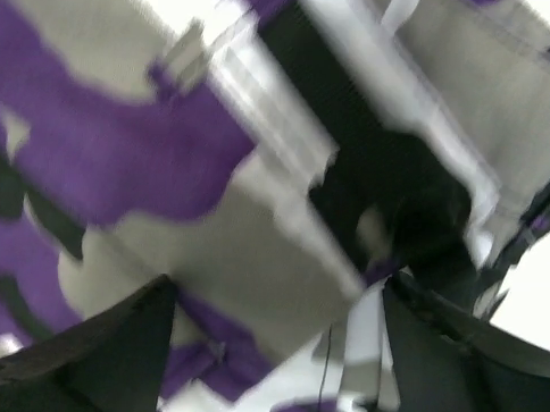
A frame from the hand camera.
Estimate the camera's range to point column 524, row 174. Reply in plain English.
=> About 13.7 cm from the camera.
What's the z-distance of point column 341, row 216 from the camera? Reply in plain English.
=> It's 13.2 cm away.
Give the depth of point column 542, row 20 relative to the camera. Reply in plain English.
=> It's roughly 13.0 cm from the lens.
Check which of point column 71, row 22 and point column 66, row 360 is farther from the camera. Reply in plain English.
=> Point column 71, row 22 is deeper.
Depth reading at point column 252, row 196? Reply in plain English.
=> Close to 13.2 cm.
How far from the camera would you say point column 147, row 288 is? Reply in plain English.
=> Estimated at 12.7 cm.
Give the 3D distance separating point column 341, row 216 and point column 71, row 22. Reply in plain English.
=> Looks like 9.9 cm.
